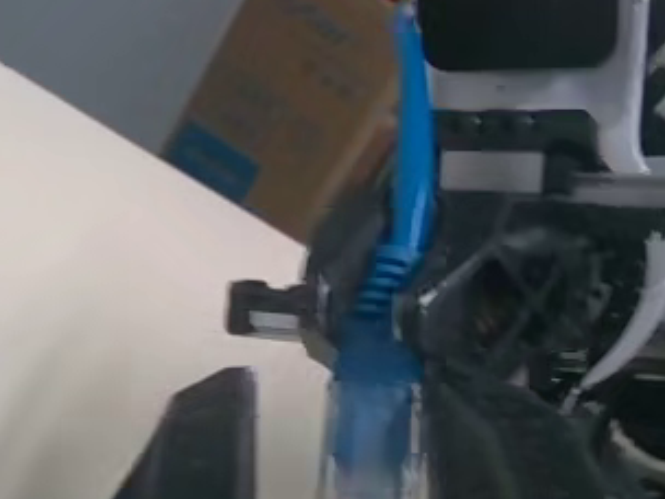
i need the depth for the spot at pixel column 488, row 77
Use centimeters. Roughly is fine.
18 cm

Say the depth of the spot at pixel column 633, row 18. Use centimeters. Roughly is fine.
16 cm

Which is farther out, the spot at pixel column 401, row 379 or the spot at pixel column 103, row 355?
the spot at pixel column 103, row 355

depth of the spot at pixel column 620, row 57
Use centimeters. Roughly is fine.
17 cm

What's the 3D distance the spot at pixel column 401, row 379 to the spot at pixel column 103, row 355? Use centimeters. Roughly is fine.
26 cm

Give me the depth of the spot at pixel column 429, row 272. Use centimeters. Roughly is fine.
12 cm

